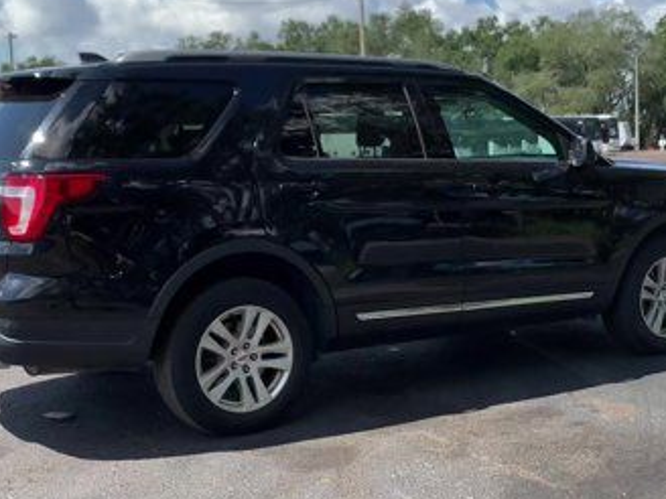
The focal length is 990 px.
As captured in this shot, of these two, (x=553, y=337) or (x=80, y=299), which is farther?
(x=553, y=337)

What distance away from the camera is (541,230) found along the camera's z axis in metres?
5.95

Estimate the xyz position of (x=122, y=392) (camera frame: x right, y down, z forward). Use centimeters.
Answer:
(-124, 85, 589)

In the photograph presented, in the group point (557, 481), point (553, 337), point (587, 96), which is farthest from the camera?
point (587, 96)

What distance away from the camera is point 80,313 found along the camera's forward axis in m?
4.62

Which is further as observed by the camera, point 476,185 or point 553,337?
point 553,337

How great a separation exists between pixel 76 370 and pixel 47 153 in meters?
1.03

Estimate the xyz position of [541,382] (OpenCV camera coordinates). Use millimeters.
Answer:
(1279, 817, 6055)

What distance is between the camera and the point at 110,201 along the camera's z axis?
4.62 m

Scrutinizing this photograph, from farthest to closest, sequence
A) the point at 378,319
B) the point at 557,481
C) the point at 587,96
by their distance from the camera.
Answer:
the point at 587,96 > the point at 378,319 > the point at 557,481

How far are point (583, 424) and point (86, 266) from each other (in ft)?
8.76

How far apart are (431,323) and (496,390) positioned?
0.67 m

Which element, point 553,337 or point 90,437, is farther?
point 553,337

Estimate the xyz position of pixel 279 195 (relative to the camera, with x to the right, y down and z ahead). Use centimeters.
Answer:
(-27, -27, 502)

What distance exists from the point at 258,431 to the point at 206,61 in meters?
1.90

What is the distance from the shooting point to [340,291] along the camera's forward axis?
522 cm

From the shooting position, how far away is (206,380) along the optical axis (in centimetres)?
491

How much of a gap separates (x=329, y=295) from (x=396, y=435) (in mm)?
804

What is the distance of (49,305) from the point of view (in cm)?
459

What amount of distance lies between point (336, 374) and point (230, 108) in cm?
209

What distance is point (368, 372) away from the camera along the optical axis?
640cm

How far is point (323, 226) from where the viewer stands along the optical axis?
5.13 m

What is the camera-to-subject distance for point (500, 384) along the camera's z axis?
237 inches
